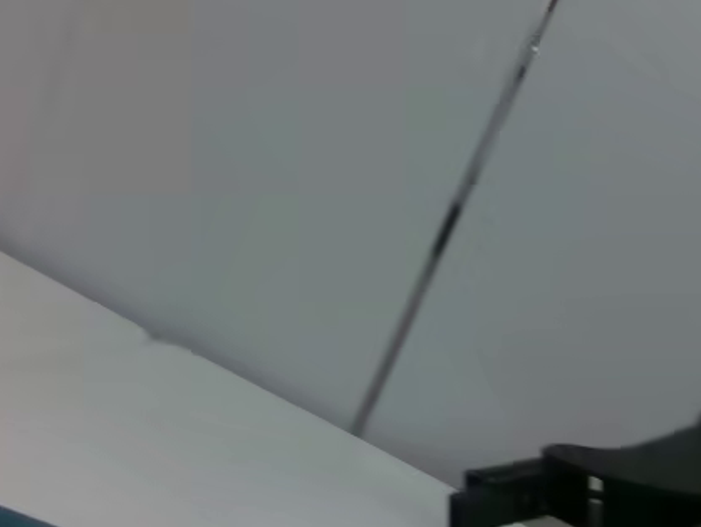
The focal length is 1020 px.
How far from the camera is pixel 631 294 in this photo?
770 mm

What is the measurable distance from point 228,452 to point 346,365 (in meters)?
0.183

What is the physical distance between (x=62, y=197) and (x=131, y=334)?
0.152 m

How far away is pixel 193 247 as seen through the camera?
0.861m

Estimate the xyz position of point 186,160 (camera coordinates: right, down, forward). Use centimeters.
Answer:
(-13.8, -8.8, 85.9)

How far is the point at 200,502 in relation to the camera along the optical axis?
0.578 metres

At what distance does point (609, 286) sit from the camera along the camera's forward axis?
0.774 m

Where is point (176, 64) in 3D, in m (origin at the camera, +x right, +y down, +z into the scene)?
(-0.146, -0.168, 0.858)

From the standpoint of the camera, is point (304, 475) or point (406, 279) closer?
point (304, 475)

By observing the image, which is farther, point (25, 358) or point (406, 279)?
point (406, 279)

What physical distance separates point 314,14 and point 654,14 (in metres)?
0.256

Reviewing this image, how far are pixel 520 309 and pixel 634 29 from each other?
22.0 cm

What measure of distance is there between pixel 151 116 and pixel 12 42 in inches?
5.97

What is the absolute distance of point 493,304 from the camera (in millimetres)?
797

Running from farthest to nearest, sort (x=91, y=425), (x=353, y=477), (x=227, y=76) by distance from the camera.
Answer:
(x=227, y=76) > (x=353, y=477) > (x=91, y=425)

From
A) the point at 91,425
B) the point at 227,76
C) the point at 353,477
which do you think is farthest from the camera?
the point at 227,76

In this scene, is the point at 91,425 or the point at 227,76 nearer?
the point at 91,425

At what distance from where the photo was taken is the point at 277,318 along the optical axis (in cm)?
84.4

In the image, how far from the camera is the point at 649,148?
0.762 meters

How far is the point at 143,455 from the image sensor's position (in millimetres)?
610

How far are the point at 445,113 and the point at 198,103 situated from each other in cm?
20.8

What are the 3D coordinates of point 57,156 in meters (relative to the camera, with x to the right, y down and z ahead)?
(-0.258, -0.094, 0.892)

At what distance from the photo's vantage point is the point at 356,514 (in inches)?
25.89
